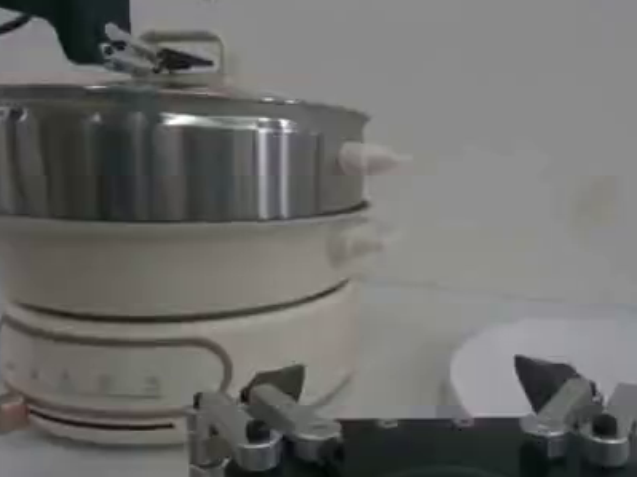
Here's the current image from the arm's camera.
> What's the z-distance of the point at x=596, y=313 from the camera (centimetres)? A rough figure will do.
64 cm.
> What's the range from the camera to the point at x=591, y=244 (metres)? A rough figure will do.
0.66 m.
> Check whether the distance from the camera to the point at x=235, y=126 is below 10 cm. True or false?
False.
